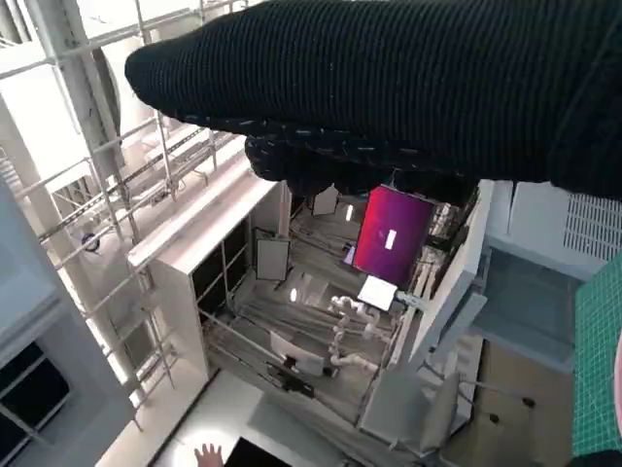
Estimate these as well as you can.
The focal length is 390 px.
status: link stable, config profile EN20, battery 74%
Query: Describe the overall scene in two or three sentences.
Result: The view is tilted and shows a bright indoor workspace with white furniture, a metal grid along the left and large light openings behind it. Further back there are screens and pale robotic-looking arms around work surfaces. A dark ribbed object covers much of the top of the picture.
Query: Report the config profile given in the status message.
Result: The config profile is EN20.
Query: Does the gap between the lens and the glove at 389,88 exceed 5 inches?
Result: no
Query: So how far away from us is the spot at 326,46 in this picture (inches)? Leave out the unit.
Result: 2.4
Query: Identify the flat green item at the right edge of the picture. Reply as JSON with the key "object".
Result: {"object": "green mat with a grid pattern"}
